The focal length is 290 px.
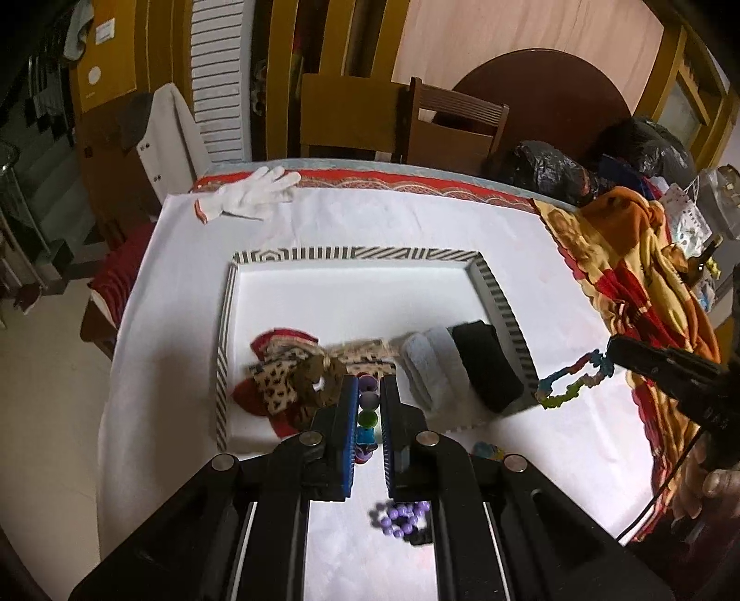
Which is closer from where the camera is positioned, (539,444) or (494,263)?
(539,444)

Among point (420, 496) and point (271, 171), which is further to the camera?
point (271, 171)

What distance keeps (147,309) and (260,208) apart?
23.4 centimetres

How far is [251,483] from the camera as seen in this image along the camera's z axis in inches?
2.50

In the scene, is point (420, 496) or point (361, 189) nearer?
point (420, 496)

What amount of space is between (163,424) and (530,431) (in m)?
0.406

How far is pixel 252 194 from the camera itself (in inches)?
16.58

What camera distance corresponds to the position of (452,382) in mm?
258

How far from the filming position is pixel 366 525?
202mm

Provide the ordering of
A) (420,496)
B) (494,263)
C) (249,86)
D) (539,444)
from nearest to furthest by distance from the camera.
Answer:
(420,496) → (539,444) → (494,263) → (249,86)

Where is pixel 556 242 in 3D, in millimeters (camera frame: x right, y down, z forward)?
(416, -151, 527)

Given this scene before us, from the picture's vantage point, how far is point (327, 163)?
1.750ft

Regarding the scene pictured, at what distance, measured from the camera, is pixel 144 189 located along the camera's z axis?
0.663 m

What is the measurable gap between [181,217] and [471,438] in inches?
20.56

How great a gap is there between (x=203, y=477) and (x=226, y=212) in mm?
440

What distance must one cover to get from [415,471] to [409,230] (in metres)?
0.411

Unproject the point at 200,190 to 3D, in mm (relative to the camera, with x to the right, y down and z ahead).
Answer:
(-320, -225, 428)

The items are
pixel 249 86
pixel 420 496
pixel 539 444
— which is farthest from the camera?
pixel 249 86

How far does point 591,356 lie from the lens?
145 millimetres

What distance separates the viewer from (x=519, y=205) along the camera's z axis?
58.5 cm

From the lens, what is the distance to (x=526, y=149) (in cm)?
73.4

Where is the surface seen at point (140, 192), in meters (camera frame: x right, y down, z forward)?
(-0.783, -0.401, 0.668)

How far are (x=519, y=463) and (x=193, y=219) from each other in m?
0.497
